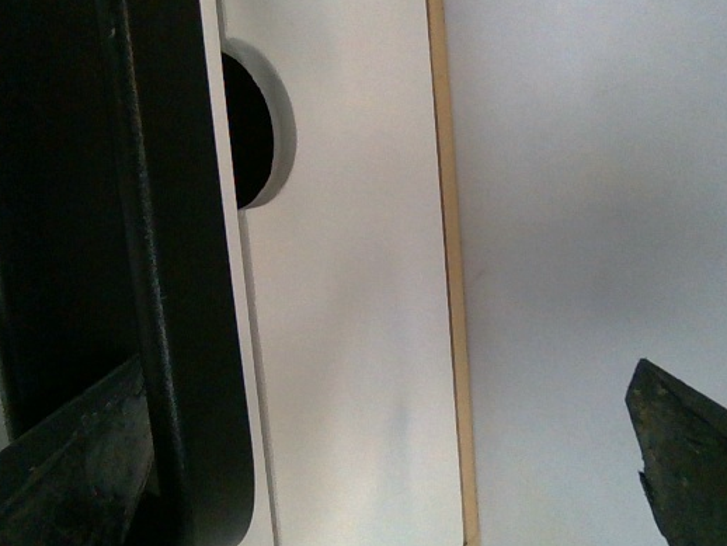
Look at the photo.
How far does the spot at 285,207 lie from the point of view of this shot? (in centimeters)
13.8

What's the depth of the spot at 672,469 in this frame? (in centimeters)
8.9

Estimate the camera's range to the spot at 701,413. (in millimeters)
84

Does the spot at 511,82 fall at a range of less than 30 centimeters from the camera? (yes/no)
yes

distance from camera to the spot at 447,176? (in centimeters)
21.4

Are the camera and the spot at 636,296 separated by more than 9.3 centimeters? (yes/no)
yes

